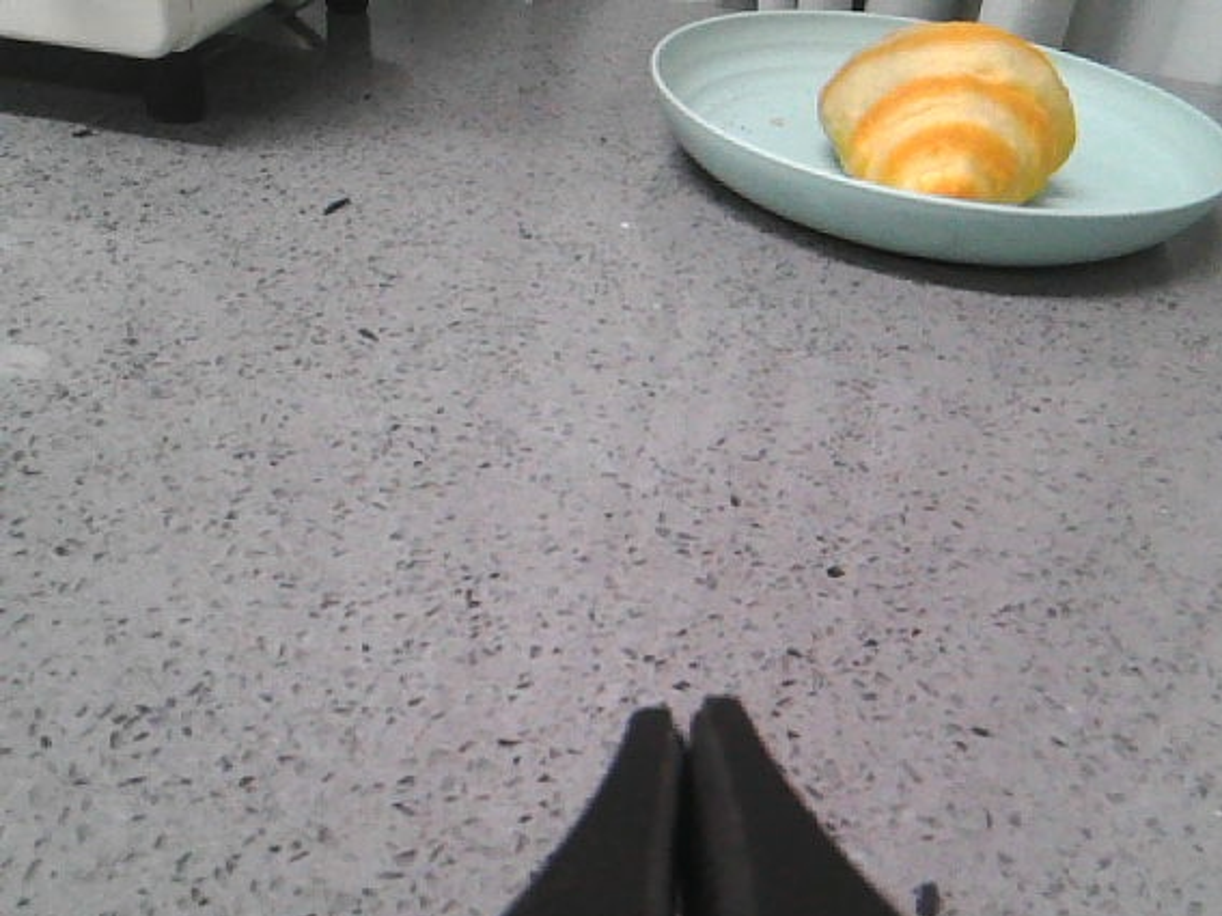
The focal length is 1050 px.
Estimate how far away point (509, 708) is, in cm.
17.0
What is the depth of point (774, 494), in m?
0.223
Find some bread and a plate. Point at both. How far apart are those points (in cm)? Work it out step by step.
Bread: at (955, 108), depth ≈ 32.0 cm
Plate: at (740, 76), depth ≈ 42.0 cm
Offset in the image plane ≈ 7.8 cm
Depth offset = 42.0 - 32.0 = 10.0 cm
Total distance = √(offset in the image plane² + depth offset²) = √(7.8² + 10.0²) = 12.7 cm
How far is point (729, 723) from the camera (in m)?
0.107
